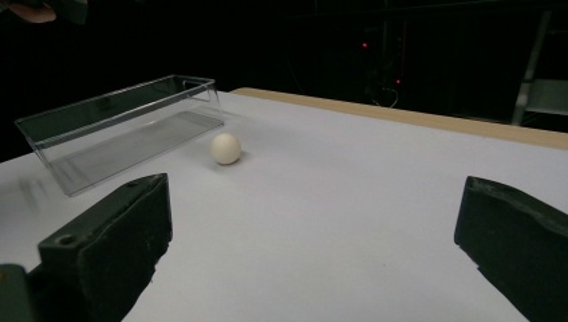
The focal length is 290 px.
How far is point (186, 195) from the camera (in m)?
0.335
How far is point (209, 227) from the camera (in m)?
0.281
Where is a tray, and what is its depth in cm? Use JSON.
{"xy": [114, 102], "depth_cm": 51.3}
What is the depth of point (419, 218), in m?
0.251
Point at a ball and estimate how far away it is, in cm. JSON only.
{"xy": [225, 148], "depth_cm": 36.5}
